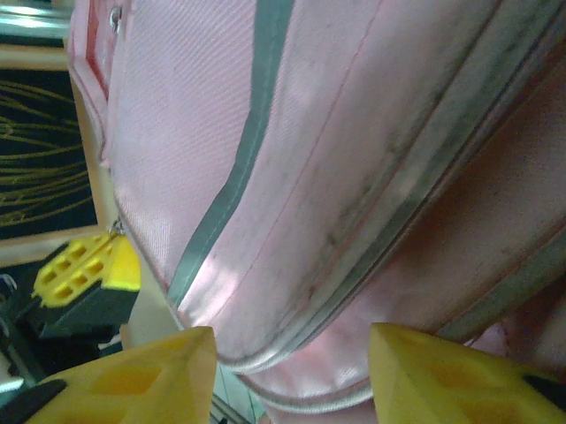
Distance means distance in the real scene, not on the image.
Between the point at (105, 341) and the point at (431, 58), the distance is 28 cm.
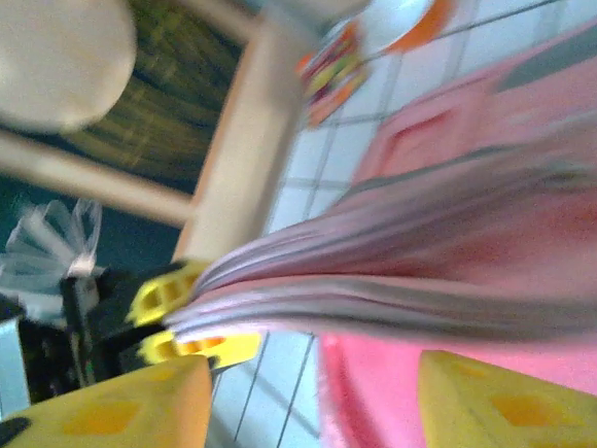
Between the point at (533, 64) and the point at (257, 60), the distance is 53 cm.
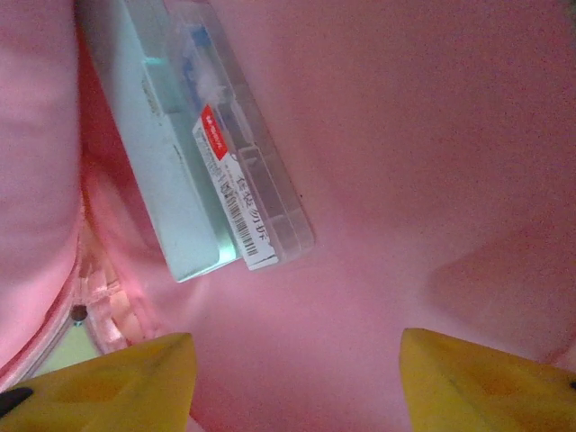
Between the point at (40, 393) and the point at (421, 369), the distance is 8 cm.
